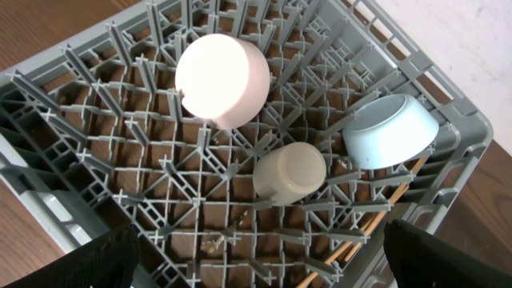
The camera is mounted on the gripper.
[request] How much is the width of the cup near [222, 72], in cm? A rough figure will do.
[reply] ~11cm
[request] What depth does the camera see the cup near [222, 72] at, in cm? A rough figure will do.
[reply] ~29cm
